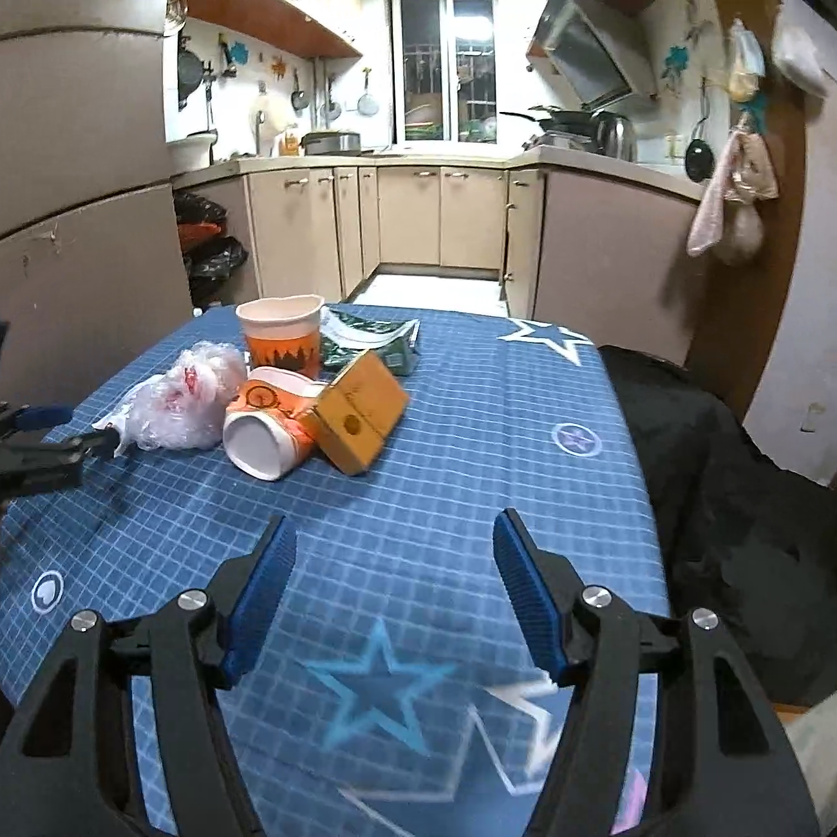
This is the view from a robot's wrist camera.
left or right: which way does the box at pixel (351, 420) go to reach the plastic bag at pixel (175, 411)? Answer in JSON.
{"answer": "left"}

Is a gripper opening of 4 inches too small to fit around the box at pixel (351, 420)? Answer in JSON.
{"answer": false}

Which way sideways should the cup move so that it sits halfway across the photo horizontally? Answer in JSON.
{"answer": "right"}

